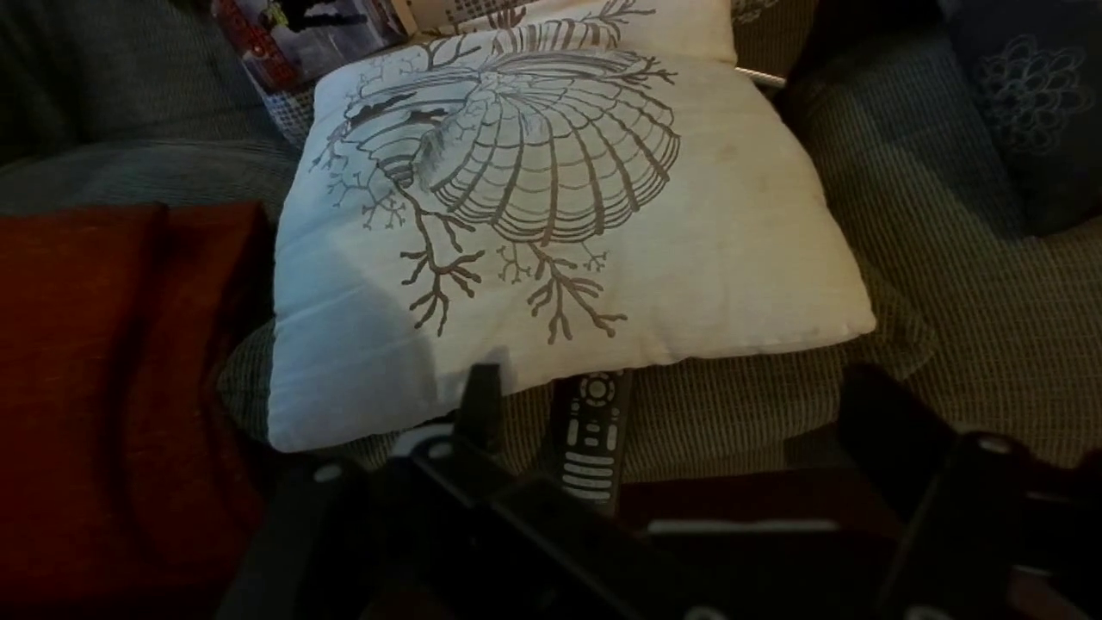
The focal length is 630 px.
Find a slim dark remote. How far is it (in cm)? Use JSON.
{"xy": [591, 403], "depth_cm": 46.9}
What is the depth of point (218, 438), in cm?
51.3
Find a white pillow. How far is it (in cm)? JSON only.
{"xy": [556, 220], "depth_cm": 41.1}
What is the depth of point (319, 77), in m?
0.618
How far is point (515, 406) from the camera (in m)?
0.479
